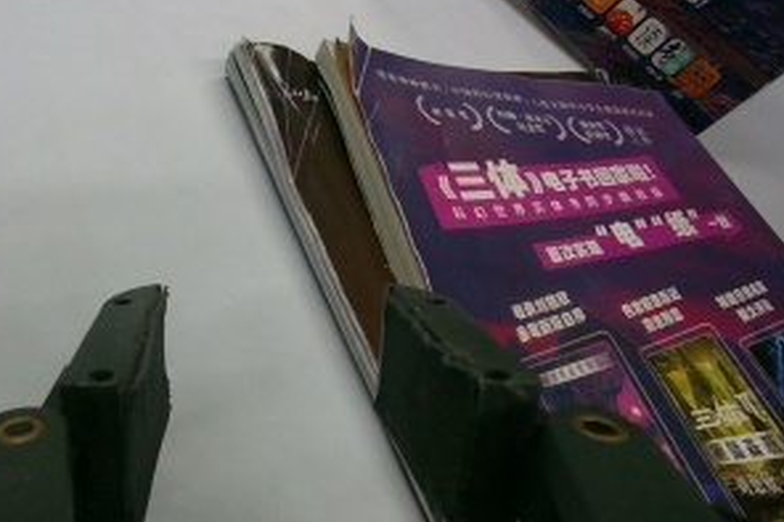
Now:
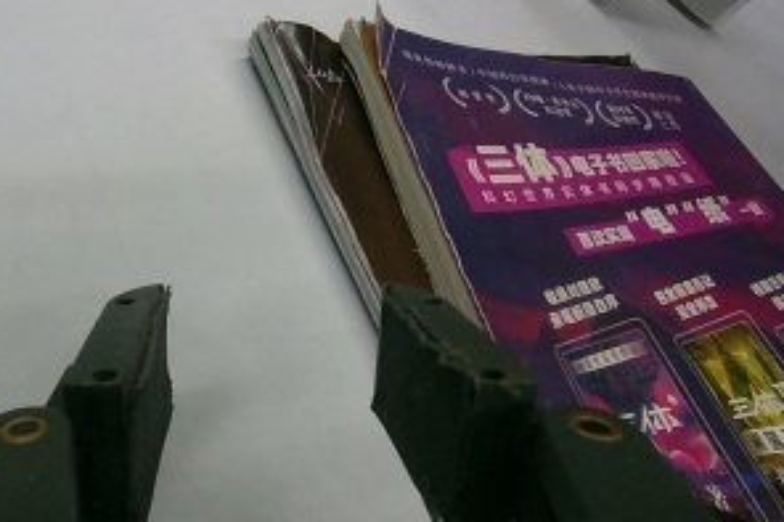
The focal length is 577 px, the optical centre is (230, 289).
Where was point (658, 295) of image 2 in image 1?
[625, 308]
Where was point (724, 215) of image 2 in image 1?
[692, 229]
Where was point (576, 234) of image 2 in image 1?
[545, 249]
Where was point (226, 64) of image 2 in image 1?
[203, 84]
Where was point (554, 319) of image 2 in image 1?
[522, 333]
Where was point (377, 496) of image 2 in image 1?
[344, 509]
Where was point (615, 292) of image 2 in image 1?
[583, 306]
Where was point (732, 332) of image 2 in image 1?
[696, 344]
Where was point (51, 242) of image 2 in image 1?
[28, 261]
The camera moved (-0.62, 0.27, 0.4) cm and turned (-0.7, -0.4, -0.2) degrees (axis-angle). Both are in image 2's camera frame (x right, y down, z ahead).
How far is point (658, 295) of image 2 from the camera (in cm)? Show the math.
Match in image 1: (625, 308)
Lens distortion: small
With the camera's turn undone = (625, 308) rotated by (0.7, 0.4, 0.2) degrees = (631, 302)
Parallax in x = 631 − 658 = -27 px
Pixels from centre = 631 − 230 = 401 px
Depth = (focal length × move right − pixels from centre × move ahead) ÷ parallax = (577 × (-0.62) − 401 × 0.4) ÷ (-27) = (-357.74 − 160.4) ÷ (-27) = -518.14 ÷ (-27) = 19.2 cm
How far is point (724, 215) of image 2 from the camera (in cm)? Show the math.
Match in image 1: (692, 229)
Lens distortion: small
With the camera's turn undone = (692, 229) rotated by (0.7, 0.4, 0.2) degrees = (699, 223)
Parallax in x = 699 − 724 = -25 px
Pixels from centre = 699 − 230 = 469 px
Depth = (focal length × move right − pixels from centre × move ahead) ÷ parallax = (577 × (-0.62) − 469 × 0.4) ÷ (-25) = (-357.74 − 187.6) ÷ (-25) = -545.34 ÷ (-25) = 21.8 cm
